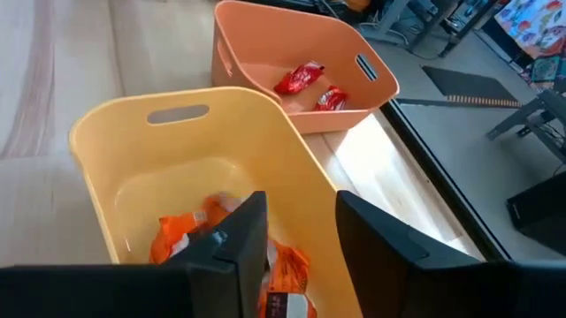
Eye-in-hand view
| TCP correction for the orange bin seen at 270,38 | 2.5 centimeters left and 6.9 centimeters up |
